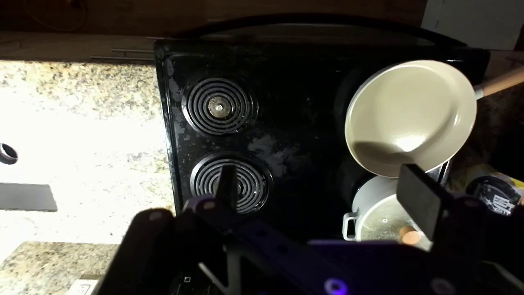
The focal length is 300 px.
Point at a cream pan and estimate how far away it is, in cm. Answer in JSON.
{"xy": [411, 119], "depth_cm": 74.4}
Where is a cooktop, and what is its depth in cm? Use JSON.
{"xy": [302, 119], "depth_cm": 76.6}
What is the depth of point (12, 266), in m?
0.892
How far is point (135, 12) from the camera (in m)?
1.416
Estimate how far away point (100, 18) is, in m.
1.425
